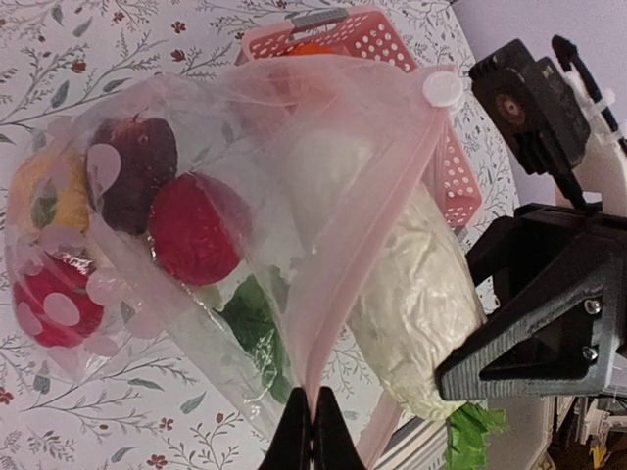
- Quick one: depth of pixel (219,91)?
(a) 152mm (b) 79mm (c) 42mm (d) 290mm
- d
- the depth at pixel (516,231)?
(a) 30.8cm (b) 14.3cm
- b
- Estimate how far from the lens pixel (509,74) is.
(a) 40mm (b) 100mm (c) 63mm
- b
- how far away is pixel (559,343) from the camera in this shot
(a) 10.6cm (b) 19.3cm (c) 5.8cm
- a
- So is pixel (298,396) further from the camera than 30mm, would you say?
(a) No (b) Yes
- b
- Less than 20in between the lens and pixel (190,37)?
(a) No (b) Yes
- b
